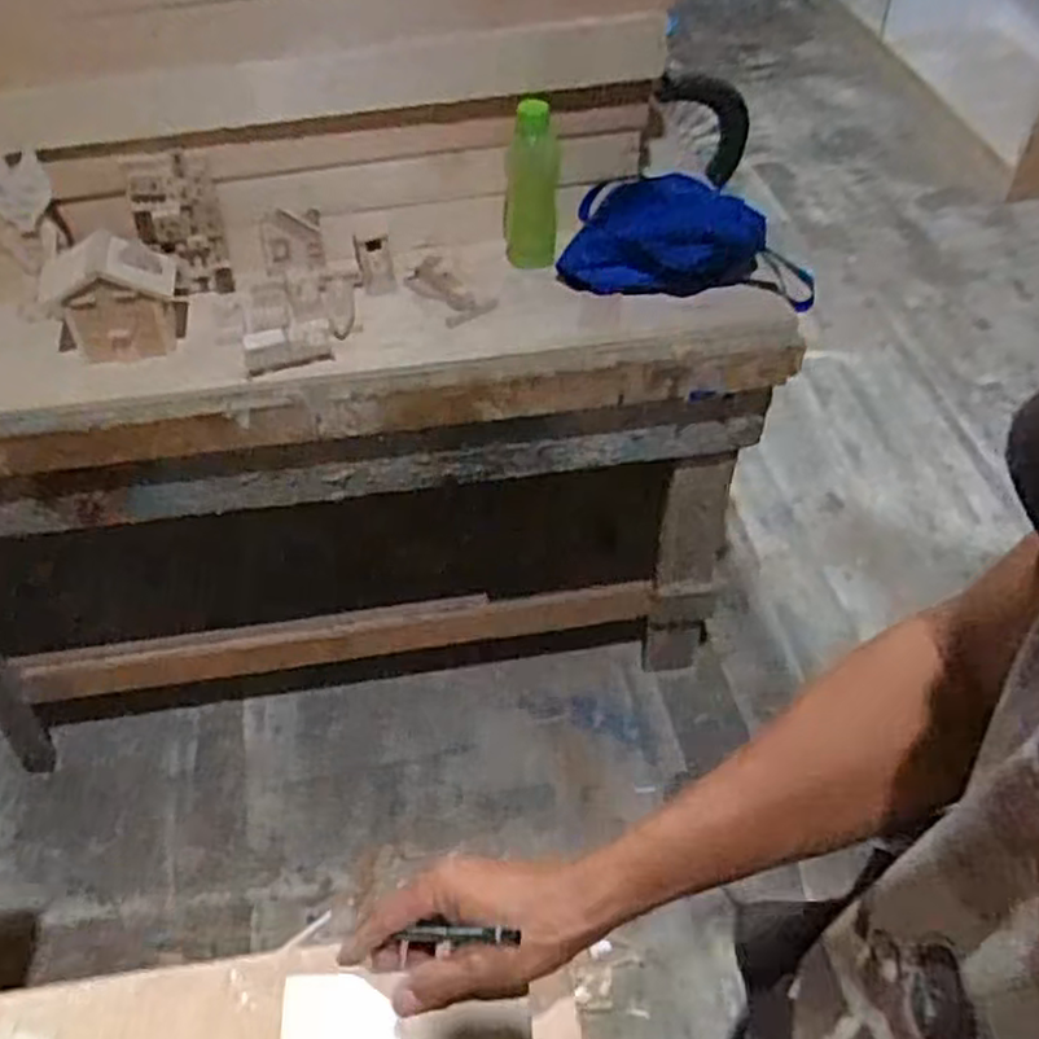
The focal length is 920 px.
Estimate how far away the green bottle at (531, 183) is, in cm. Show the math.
Edge pixels: (534, 97), (529, 270)
Actual size ≈ 23.1 cm
Apparent size = sqrt((534 - 529)^2 + (270 - 97)^2) = 173 px
Depth = focal length * actual size / apparent size = 920 * 23.1 / 173 = 122.8 cm
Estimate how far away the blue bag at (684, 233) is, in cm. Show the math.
Edge pixels: (555, 260), (812, 280)
Actual size ≈ 33.2 cm
Apparent size = sqrt((812 - 555)^2 + (280 - 260)^2) = 258 px
Depth = focal length * actual size / apparent size = 920 * 33.2 / 258 = 118.4 cm
